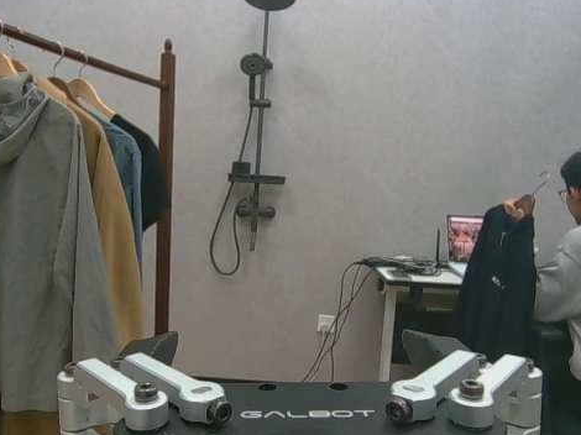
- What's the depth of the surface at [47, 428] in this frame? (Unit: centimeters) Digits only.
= 106.0
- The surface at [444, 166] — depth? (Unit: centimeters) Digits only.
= 249.5
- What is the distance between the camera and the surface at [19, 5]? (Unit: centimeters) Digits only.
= 239.2
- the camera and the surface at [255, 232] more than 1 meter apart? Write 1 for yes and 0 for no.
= 1
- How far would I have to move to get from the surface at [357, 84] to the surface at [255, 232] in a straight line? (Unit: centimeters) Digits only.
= 89.8
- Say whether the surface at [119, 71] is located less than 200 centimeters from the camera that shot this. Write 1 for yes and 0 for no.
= 1
